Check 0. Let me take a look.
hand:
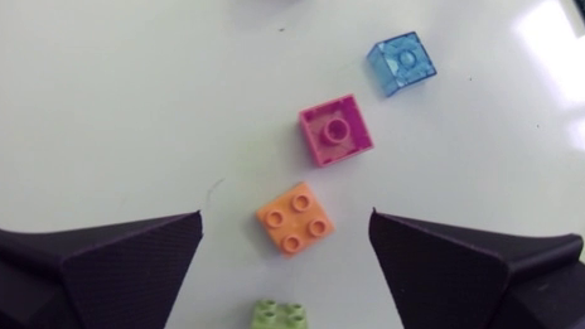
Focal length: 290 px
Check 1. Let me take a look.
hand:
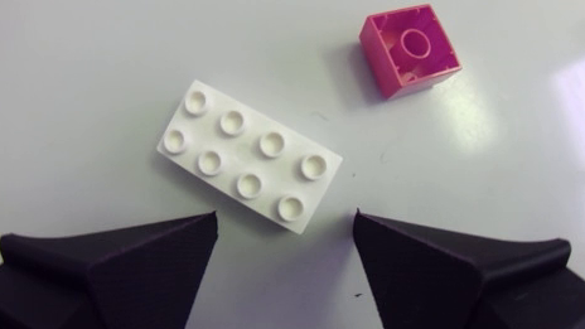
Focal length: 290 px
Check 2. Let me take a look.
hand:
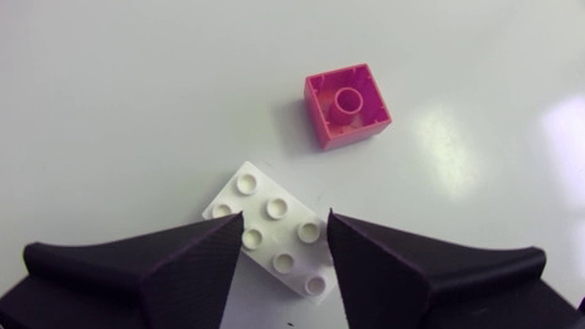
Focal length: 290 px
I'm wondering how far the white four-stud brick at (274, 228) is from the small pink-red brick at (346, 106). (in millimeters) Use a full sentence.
Taking depth into account, the small pink-red brick at (346, 106) and the white four-stud brick at (274, 228) are 64 millimeters apart.

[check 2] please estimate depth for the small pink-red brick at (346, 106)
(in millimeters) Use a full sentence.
The estimated depth of the small pink-red brick at (346, 106) from the camera is 130 millimeters.

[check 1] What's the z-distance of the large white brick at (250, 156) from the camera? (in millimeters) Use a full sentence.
The camera sees the large white brick at (250, 156) at a depth of 100 millimeters.

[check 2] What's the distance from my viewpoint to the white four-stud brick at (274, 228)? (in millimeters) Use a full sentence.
Relative to the camera, the white four-stud brick at (274, 228) sits at a depth of 119 millimeters.

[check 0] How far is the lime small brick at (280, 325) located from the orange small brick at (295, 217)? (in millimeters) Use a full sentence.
The distance from the lime small brick at (280, 325) to the orange small brick at (295, 217) is 62 millimeters.

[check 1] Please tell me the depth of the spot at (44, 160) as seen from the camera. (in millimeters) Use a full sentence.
The spot at (44, 160) appears at a camera distance of 120 millimeters.

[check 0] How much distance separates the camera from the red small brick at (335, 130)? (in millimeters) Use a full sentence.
The depth of the red small brick at (335, 130) is 153 millimeters.

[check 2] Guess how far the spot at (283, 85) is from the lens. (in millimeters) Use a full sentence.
The spot at (283, 85) lies at roughly 144 millimeters from the camera.

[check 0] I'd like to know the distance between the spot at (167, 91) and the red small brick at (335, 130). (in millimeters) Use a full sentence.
The direct distance between the spot at (167, 91) and the red small brick at (335, 130) works out to 109 millimeters.

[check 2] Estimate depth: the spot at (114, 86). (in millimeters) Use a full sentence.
Measured from the camera, the spot at (114, 86) is 141 millimeters away.

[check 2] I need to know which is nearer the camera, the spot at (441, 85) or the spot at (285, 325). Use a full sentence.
Checking the spot at (441, 85) against the spot at (285, 325), the one with less depth is the spot at (285, 325).

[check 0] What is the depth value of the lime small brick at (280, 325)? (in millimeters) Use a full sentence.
The scene depth at the lime small brick at (280, 325) is 138 millimeters.

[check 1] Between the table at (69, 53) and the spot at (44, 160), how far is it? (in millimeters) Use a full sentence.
Between the spot at (44, 160) and the table at (69, 53), the distance is 65 millimeters.

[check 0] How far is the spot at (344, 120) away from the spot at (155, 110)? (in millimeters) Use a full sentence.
The vector from the spot at (344, 120) to the spot at (155, 110) has a length of 118 millimeters.

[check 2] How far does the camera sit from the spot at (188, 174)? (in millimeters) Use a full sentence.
The z-distance from the camera to the spot at (188, 174) is 134 millimeters.

